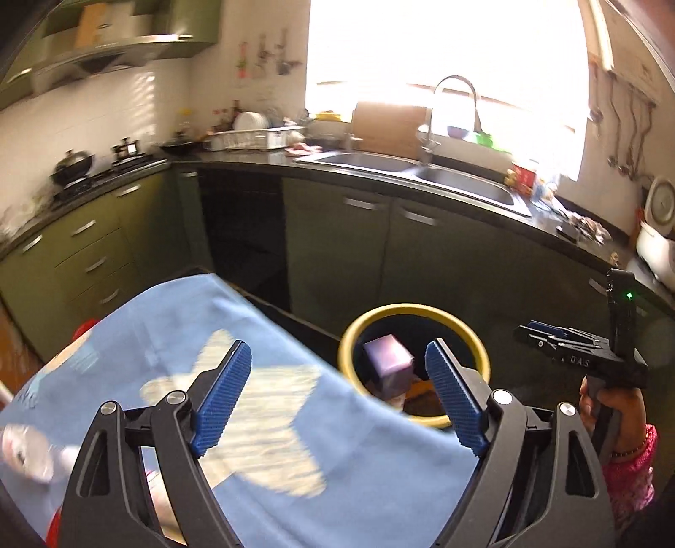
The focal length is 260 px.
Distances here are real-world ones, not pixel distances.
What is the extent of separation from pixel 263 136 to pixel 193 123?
3.307ft

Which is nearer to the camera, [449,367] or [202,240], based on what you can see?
[449,367]

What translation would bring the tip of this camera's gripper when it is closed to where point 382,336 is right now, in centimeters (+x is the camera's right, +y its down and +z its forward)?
(8.4, 6.8, 32.2)

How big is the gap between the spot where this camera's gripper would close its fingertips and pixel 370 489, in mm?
162

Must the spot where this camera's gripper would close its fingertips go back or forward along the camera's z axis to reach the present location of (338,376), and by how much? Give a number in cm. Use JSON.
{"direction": "forward", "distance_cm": 15.1}

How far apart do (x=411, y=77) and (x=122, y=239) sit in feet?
5.59

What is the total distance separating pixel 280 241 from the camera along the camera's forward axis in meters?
1.02

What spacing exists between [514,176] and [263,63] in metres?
1.51

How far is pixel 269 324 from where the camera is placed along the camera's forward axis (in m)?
0.34

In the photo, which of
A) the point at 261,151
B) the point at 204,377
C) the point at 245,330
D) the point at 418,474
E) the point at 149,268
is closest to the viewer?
the point at 204,377

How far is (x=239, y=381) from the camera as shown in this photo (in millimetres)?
97

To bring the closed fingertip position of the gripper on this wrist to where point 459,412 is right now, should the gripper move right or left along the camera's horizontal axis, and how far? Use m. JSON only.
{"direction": "right", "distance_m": 0.043}

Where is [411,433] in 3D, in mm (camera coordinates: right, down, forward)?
(76, 155, 220)

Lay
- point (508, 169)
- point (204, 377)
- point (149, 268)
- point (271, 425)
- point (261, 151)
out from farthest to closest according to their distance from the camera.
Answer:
point (149, 268) → point (261, 151) → point (508, 169) → point (271, 425) → point (204, 377)

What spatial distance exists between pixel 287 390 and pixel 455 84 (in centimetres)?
130.3

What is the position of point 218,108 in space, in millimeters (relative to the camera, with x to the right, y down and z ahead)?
(-802, -1164, 1374)

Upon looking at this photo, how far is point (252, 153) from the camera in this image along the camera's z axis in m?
1.08

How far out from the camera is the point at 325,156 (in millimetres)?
979

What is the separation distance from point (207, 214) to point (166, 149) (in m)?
0.64

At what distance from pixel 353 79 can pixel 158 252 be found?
4.836 feet

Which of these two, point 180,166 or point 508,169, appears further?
point 180,166

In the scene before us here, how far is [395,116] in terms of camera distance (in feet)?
3.35

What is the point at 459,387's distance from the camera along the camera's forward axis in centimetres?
7.8

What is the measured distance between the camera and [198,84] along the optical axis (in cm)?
133.2

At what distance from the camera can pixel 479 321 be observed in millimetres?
734

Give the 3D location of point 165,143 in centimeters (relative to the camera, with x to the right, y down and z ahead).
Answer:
(-110.7, -88.0, 125.8)
